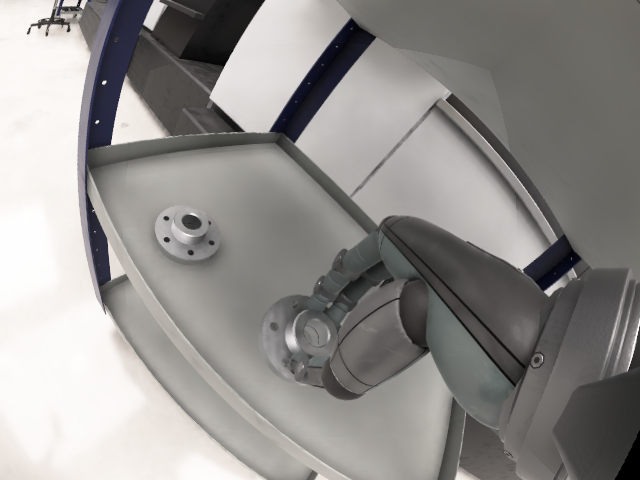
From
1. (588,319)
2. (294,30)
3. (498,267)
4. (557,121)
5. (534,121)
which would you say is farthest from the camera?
(294,30)

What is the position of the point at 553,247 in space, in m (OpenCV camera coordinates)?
(0.470, 0.015, 0.351)

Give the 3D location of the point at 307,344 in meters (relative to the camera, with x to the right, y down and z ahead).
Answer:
(-0.009, 0.079, 0.178)

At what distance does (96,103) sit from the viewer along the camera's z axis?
166 millimetres

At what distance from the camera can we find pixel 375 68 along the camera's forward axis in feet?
1.696

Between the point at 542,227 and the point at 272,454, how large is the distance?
2.679 ft

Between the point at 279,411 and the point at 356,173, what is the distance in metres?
0.575

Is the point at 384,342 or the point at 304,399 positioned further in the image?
the point at 304,399

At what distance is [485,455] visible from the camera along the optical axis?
636mm

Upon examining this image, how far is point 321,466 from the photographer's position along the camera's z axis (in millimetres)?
156

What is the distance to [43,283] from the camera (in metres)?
0.379

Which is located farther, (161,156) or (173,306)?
(161,156)

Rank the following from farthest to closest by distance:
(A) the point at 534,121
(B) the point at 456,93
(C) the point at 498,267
(B) the point at 456,93 > (A) the point at 534,121 > (C) the point at 498,267

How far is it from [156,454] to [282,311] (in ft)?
1.918

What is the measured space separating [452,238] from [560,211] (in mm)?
395

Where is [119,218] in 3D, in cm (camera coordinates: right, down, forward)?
(-22.1, -2.4, 21.5)

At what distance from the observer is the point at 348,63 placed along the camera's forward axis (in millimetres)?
422

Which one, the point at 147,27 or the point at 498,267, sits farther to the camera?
the point at 147,27

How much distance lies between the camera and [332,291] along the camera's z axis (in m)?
0.195

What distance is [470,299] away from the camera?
0.061m

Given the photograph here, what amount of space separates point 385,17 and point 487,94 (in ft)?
0.547

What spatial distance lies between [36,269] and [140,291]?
67.0cm

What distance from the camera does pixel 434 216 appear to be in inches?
23.08
